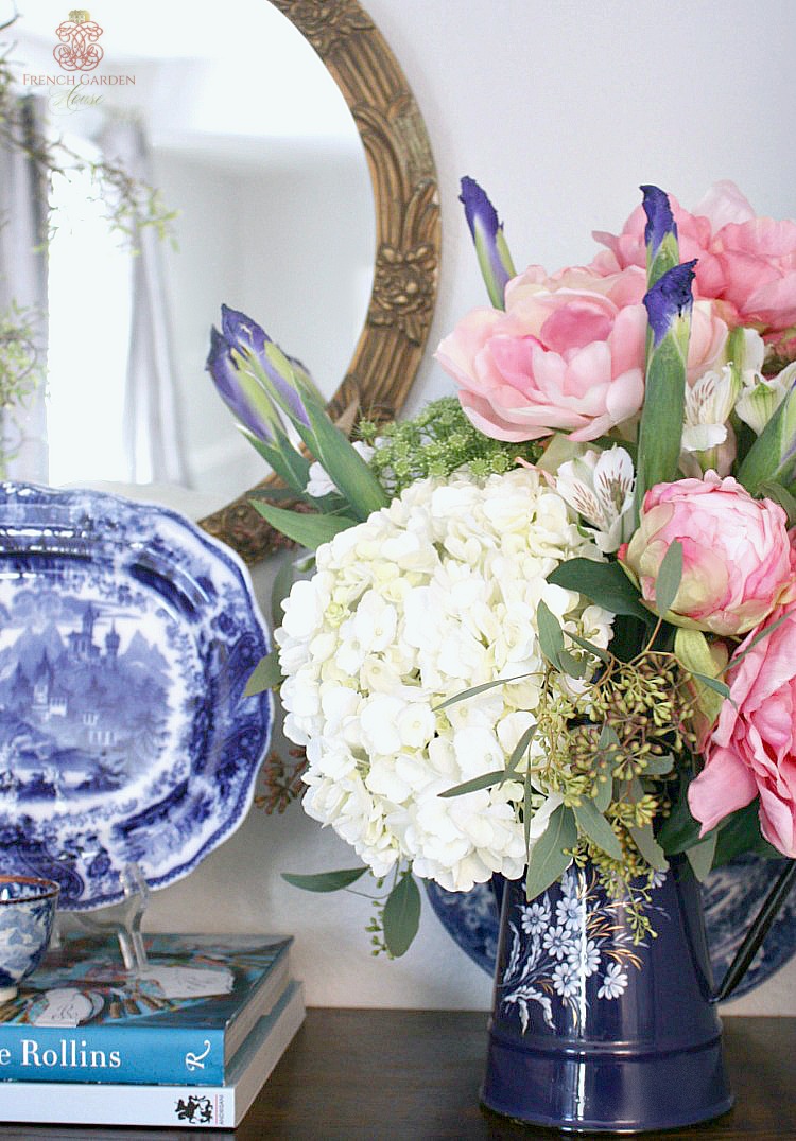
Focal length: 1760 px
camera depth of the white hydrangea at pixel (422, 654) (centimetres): 82
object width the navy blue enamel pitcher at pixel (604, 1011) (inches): 5
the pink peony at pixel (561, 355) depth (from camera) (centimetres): 84
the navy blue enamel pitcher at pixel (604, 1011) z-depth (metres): 0.88
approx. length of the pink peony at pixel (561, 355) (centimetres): 13
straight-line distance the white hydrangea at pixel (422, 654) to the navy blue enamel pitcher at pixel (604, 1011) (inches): 8
